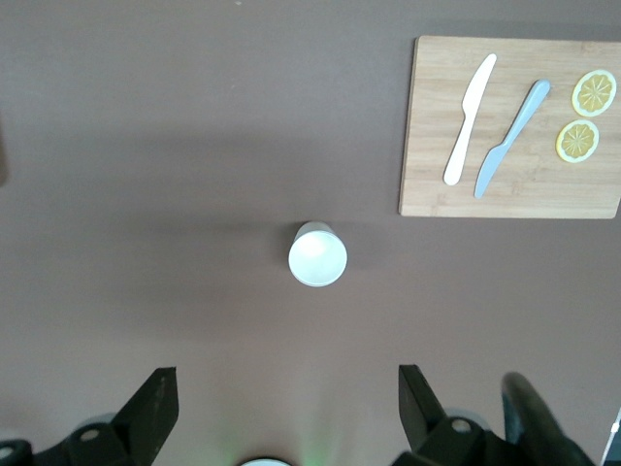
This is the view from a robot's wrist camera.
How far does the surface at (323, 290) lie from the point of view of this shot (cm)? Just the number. 59.8
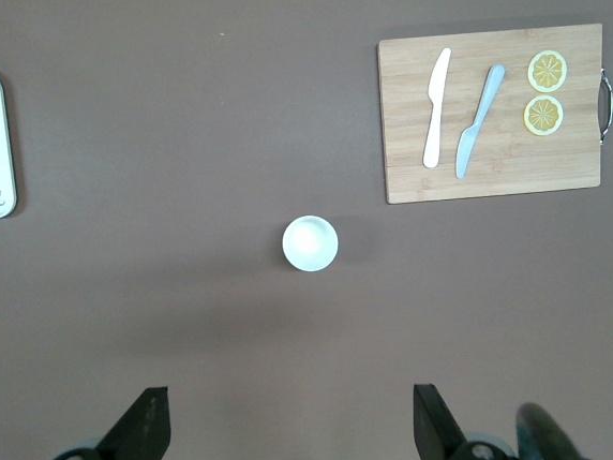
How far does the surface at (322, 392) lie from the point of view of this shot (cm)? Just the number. 67.8
